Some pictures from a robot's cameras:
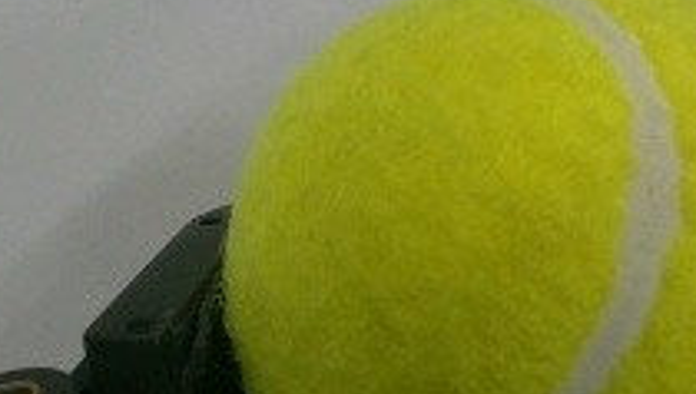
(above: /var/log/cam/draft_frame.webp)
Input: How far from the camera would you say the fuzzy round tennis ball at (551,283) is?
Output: 41 millimetres.
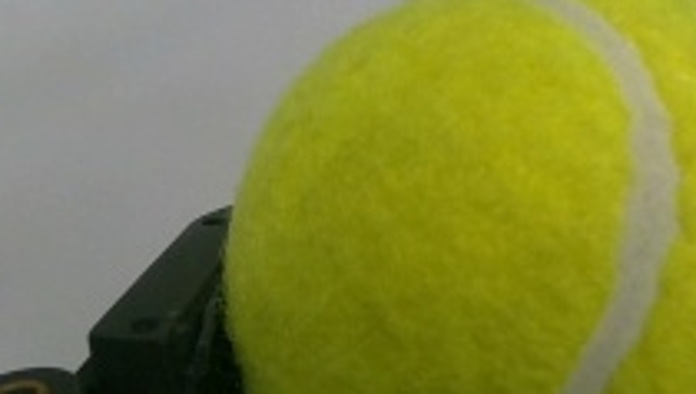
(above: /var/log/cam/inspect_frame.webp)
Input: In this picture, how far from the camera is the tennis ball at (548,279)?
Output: 41 millimetres.
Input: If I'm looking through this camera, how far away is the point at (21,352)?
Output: 190 millimetres.
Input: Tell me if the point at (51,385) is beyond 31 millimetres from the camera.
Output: Yes.
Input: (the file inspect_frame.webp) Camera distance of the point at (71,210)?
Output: 210 millimetres.
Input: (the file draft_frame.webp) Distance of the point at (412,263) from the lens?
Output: 44 millimetres.
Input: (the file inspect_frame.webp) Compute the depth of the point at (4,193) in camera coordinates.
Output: 211 millimetres.
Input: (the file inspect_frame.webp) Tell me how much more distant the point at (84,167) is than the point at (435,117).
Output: 171 millimetres.
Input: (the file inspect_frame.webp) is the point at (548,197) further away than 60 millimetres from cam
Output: No.
